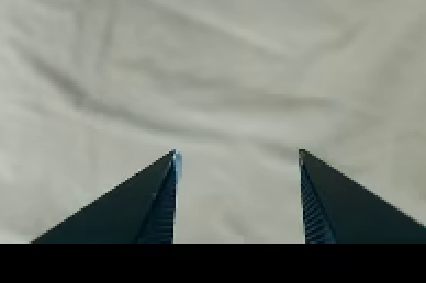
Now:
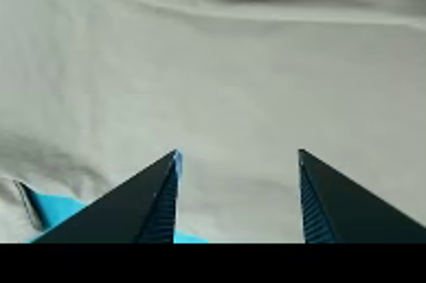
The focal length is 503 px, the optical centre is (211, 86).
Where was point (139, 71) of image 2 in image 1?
[189, 142]
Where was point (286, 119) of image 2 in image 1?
hidden
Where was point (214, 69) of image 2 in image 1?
[261, 147]
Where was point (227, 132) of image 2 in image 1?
[269, 208]
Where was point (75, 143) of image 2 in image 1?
hidden
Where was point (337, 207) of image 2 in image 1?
on the gripper
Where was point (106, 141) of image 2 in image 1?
hidden
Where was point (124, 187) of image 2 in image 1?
on the gripper
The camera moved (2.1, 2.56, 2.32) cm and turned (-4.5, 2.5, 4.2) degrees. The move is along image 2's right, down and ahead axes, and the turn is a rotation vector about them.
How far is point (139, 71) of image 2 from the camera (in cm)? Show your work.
Match in image 1: (189, 142)
Lens distortion: small
Without the rotation = (189, 142) rotated by (4.5, -2.5, -4.2) degrees = (170, 105)
Parallax in y = 105 - 71 = 34 px
Pixels from centre = 105 - 86 = 19 px
Depth = (focal length × move down - pixels from centre × move ahead) / parallax = (503 × 2.56 - 19 × 2.32) / 34 = (1287.68 - 44.08) / 34 = 1243.6 / 34 = 36.6 cm
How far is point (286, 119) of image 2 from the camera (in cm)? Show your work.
Match in image 1: hidden, so can't triangulate
Depth ≈ 33.6 cm
